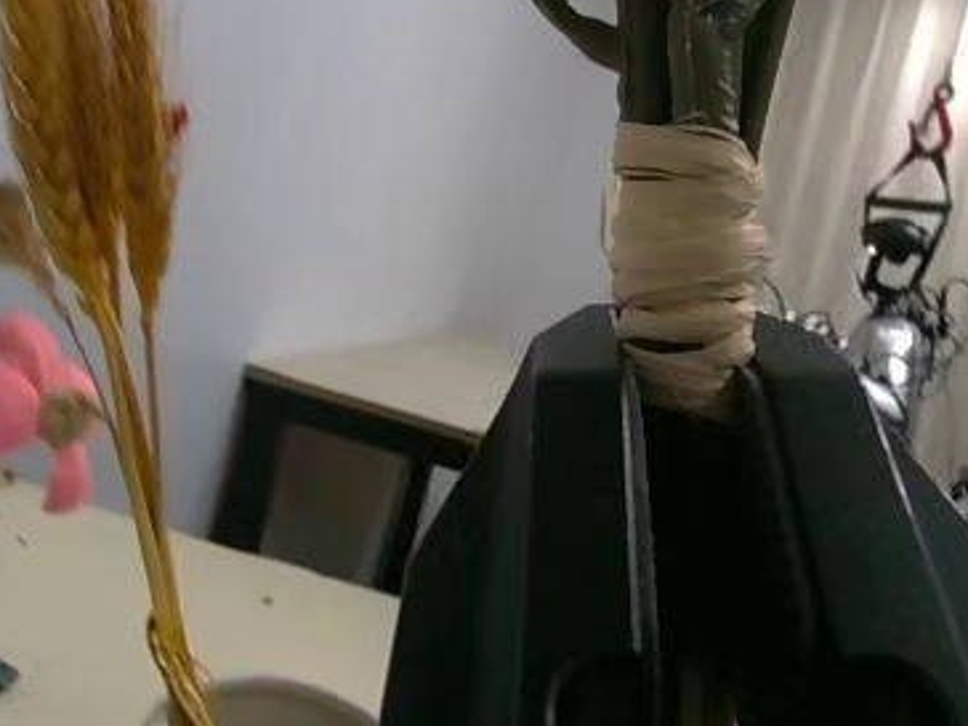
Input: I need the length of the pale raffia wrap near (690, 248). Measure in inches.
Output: 0.8 inches
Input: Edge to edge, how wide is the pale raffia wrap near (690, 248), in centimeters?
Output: 1.1 centimeters
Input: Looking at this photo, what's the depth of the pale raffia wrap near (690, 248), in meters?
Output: 0.078 meters
